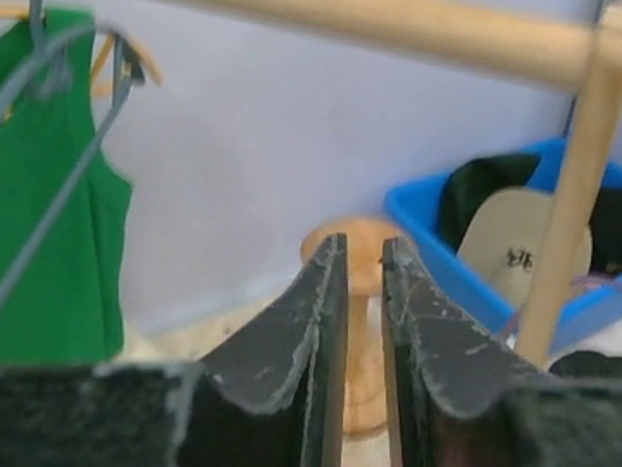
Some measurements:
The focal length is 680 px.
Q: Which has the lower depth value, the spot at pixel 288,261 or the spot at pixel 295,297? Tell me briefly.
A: Looks like the spot at pixel 295,297.
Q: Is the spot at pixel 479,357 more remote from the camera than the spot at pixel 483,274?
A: no
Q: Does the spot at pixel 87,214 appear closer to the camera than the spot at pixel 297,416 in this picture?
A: no
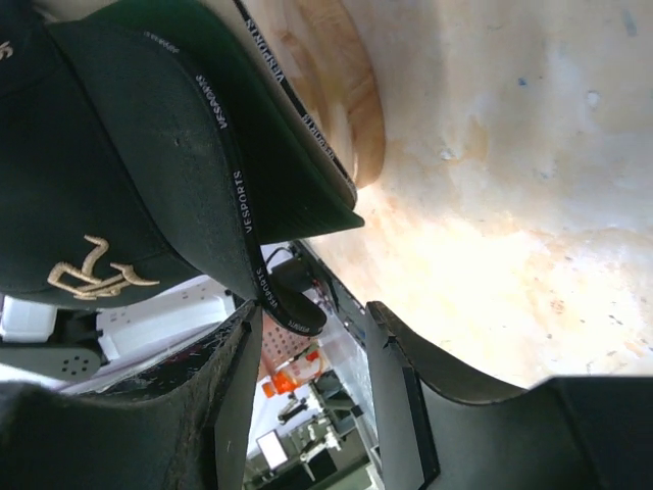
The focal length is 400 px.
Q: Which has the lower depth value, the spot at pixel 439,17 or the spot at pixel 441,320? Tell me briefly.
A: Looks like the spot at pixel 439,17.
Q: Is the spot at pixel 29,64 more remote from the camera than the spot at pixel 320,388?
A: no
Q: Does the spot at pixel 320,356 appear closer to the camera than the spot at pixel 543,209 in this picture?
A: no
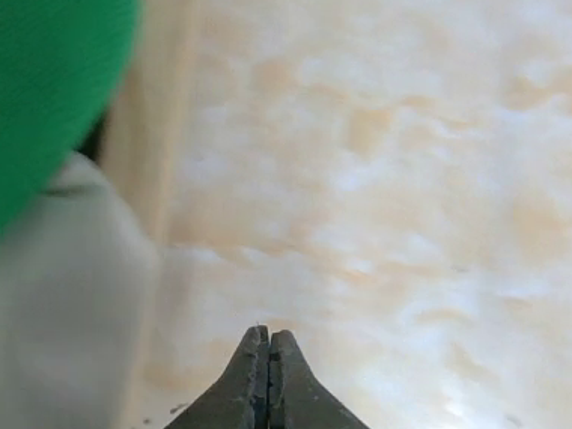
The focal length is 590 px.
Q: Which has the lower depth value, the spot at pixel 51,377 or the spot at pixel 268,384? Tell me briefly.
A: Looks like the spot at pixel 268,384.
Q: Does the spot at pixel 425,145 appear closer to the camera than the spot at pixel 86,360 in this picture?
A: no
